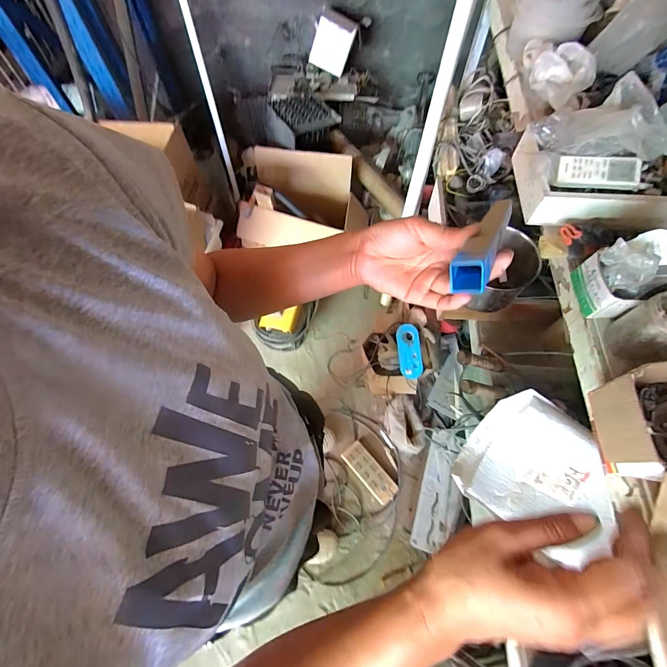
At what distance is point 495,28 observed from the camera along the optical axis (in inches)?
40.85

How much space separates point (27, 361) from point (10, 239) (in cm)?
5.5

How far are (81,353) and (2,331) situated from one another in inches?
1.21

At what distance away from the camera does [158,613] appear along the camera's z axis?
0.596 ft

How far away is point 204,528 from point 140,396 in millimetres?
96

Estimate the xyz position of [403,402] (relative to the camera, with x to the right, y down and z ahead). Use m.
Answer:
(0.273, 0.269, 1.306)

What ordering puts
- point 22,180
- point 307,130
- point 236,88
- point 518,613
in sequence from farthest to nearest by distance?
point 236,88 → point 307,130 → point 518,613 → point 22,180

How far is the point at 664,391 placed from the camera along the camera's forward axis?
433mm

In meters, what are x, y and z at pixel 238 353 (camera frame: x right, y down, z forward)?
(-0.074, 0.015, 0.261)

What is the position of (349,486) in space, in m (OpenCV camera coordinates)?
(0.058, 0.566, 1.237)

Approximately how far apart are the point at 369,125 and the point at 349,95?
0.216 m

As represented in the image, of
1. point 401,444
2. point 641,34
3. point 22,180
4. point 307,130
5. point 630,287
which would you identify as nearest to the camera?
point 22,180

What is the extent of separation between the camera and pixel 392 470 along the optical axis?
1248mm

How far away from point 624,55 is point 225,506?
1051mm

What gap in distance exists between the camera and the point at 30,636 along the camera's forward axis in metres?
0.139

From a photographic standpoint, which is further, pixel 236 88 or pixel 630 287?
pixel 236 88

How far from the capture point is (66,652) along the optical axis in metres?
0.150

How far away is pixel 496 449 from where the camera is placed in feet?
2.103

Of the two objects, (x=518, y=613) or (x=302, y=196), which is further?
(x=302, y=196)

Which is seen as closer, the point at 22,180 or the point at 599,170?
the point at 22,180

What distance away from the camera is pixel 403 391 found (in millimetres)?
1254

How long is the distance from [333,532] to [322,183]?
1.418m

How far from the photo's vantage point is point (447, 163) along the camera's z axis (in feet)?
3.703
